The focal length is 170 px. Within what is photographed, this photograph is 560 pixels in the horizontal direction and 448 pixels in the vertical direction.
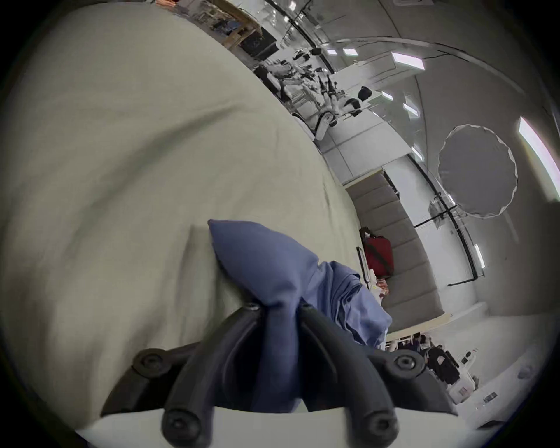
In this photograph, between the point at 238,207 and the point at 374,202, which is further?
the point at 374,202

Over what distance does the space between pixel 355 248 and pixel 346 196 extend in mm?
519

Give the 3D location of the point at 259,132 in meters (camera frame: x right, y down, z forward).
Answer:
(-0.041, -0.177, 0.287)

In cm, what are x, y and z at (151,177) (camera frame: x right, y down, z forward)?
(-9.2, -3.3, 9.2)

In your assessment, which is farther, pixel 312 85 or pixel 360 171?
pixel 312 85

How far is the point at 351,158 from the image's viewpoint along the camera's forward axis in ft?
9.185

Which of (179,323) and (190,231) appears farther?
(190,231)

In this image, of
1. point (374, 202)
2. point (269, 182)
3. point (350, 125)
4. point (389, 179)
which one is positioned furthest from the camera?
point (389, 179)

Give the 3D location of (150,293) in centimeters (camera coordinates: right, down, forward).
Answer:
(-7.2, 3.8, 6.9)

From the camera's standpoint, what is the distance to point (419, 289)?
0.643 metres

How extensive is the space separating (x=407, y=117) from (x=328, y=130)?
5946 mm

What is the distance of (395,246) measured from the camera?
846 mm

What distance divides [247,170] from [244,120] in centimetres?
13.4

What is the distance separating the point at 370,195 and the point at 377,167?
5.841ft

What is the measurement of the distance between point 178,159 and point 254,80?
0.711m

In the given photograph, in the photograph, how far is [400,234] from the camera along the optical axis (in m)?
0.857

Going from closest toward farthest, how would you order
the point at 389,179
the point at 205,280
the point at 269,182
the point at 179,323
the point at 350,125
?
the point at 179,323 → the point at 205,280 → the point at 269,182 → the point at 350,125 → the point at 389,179

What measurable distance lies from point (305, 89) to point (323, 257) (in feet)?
14.457

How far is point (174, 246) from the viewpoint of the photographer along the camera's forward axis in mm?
93

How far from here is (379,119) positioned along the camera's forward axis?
8.656ft

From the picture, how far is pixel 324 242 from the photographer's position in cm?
33.4

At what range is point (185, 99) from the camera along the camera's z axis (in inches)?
5.71

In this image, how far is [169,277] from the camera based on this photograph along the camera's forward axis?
0.082 meters
